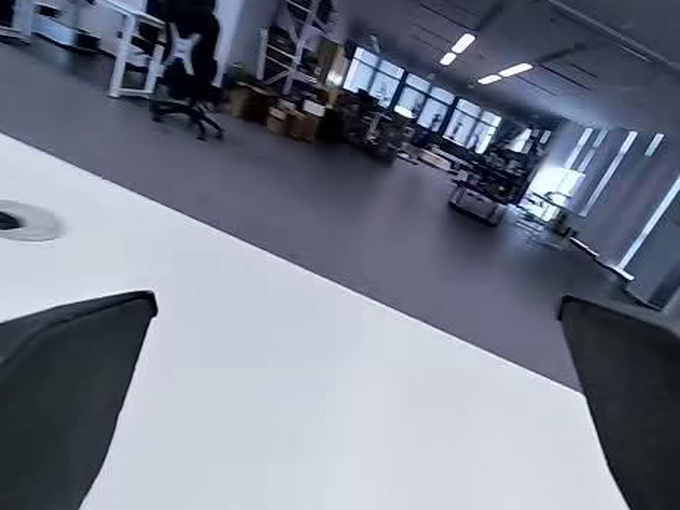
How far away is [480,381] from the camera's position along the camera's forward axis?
1.305 feet

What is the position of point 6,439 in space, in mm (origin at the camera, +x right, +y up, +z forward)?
(-42, -23, 57)

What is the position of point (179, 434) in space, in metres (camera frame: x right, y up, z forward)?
(-0.078, -0.087, 0.218)

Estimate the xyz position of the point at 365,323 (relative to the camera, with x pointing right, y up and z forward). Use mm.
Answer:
(23, -63, 406)

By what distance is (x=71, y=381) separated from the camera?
0.073 metres

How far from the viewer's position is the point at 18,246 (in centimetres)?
30.7

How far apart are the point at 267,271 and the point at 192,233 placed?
81mm

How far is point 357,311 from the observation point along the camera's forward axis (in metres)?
0.422

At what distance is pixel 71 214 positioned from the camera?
37.3 centimetres

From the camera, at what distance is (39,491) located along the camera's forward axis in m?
0.064

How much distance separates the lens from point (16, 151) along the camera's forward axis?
0.438 metres

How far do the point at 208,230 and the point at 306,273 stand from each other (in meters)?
0.104

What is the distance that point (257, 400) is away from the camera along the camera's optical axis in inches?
10.27

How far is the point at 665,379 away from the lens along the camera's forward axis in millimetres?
64

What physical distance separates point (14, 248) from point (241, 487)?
223 mm
